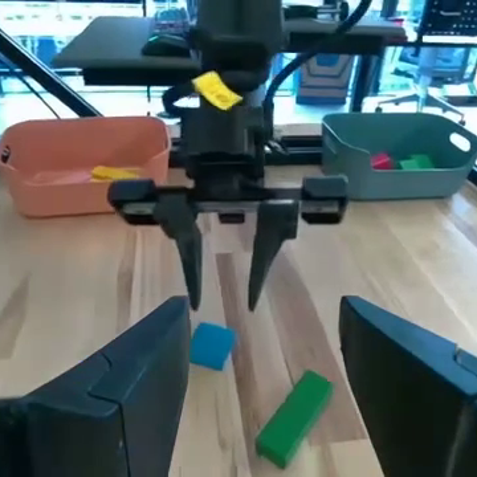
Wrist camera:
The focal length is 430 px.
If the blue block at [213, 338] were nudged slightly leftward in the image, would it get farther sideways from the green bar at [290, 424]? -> yes
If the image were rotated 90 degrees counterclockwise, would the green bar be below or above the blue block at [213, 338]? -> above
